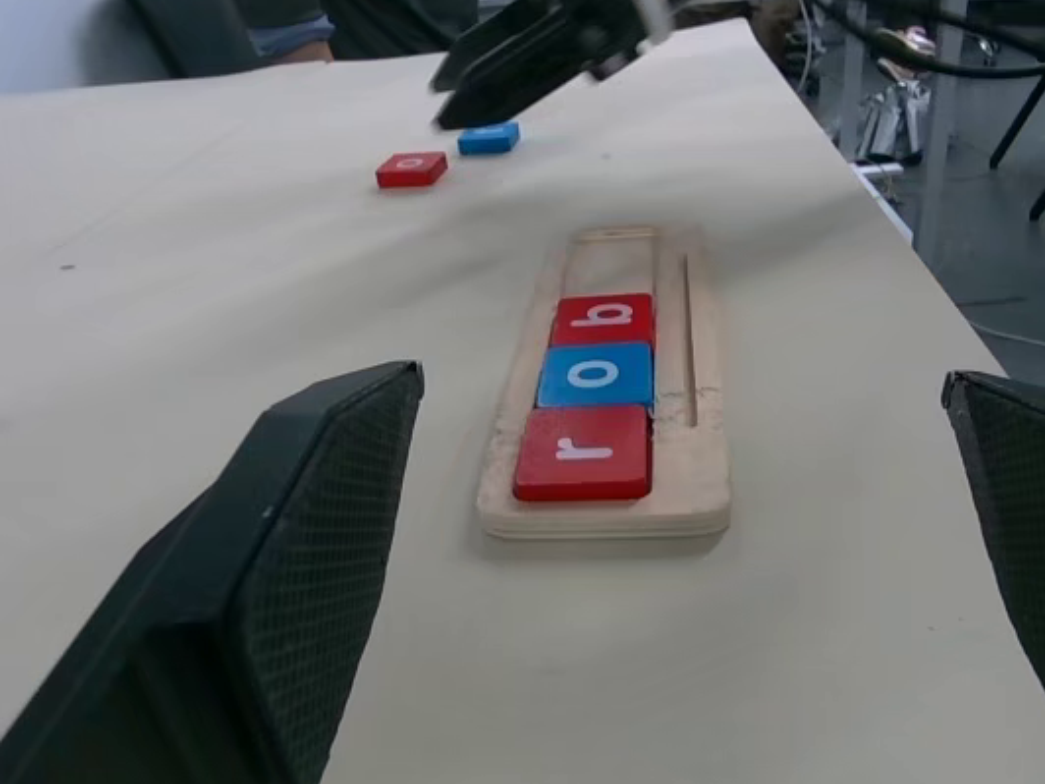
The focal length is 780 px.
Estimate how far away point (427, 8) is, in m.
1.09
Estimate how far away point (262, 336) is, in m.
0.28
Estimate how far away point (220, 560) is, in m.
0.06
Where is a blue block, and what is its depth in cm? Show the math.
Location: (609, 374)
Edges: (540, 376), (650, 374)
Apparent span = √((650 - 540)² + (376 - 374)²) = 110 px
Actual span ≈ 3.1 cm
Distance = focal length · actual span / apparent span = 780 · 3.1 / 110 = 22.0 cm
